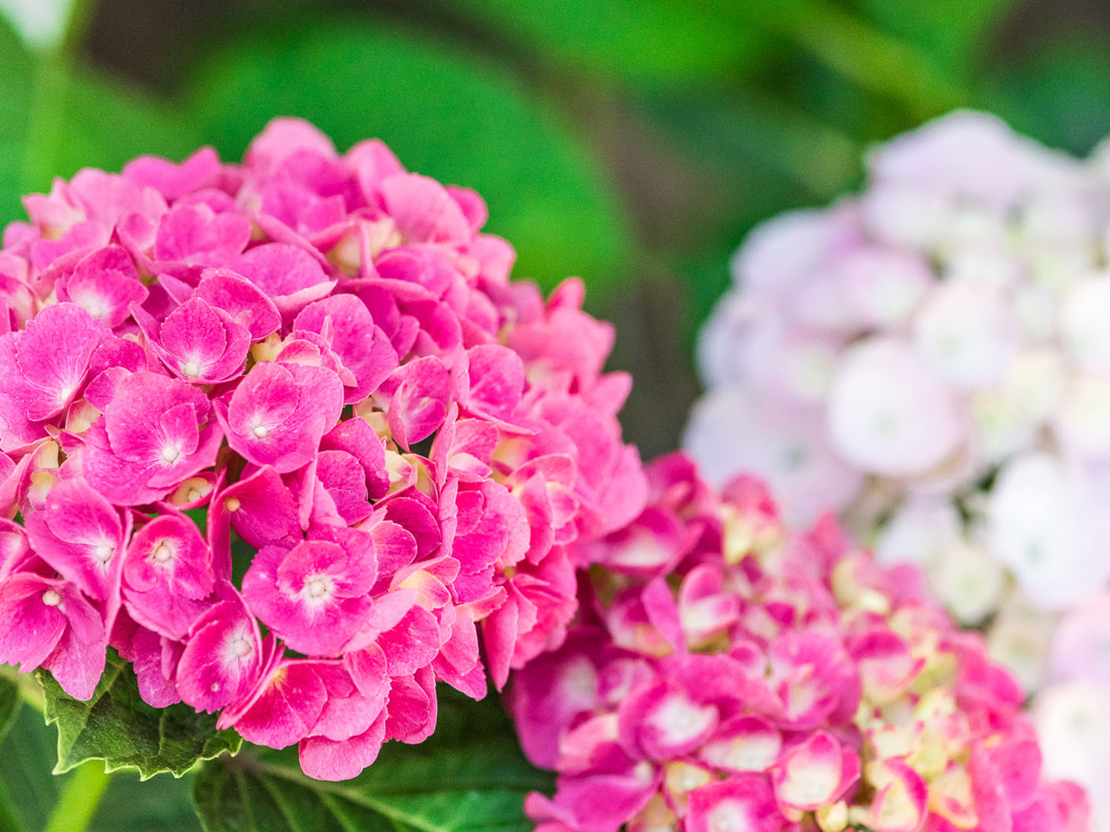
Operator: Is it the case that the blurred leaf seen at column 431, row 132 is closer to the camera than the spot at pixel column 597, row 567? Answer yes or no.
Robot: no
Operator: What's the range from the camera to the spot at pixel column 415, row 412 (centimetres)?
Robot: 22.9 centimetres
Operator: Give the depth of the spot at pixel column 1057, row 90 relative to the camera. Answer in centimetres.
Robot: 48.0 centimetres
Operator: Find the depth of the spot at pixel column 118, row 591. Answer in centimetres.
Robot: 21.4 centimetres
